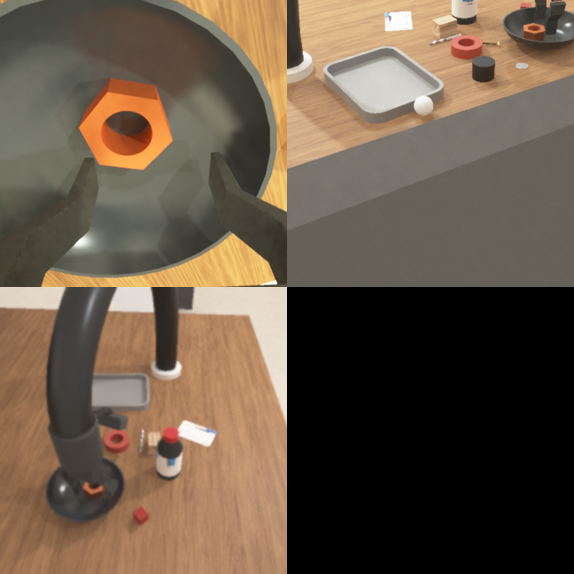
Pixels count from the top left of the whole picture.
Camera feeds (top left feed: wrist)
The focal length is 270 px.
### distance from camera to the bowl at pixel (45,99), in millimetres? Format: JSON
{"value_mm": 138}

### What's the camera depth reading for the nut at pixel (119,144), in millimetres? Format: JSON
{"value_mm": 141}

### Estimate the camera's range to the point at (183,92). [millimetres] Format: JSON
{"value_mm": 135}

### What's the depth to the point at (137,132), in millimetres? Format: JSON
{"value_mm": 150}

